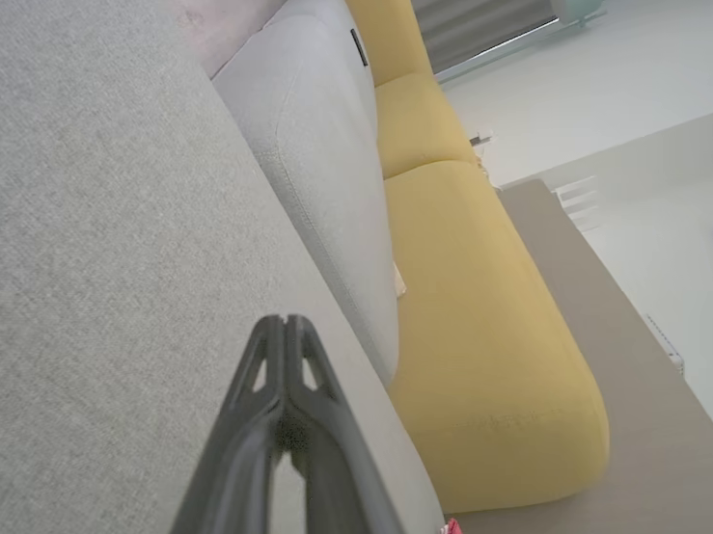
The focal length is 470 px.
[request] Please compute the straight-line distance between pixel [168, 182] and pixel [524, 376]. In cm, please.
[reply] roughly 80.8 centimetres
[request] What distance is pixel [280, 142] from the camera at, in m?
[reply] About 0.656 metres from the camera.
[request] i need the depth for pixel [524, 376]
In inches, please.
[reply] Somewhere near 35.5 inches.
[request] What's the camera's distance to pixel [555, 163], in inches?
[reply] 80.9 inches, roughly.
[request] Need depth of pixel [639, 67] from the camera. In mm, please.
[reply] About 2454 millimetres.
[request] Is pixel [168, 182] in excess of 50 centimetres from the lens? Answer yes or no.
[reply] No.
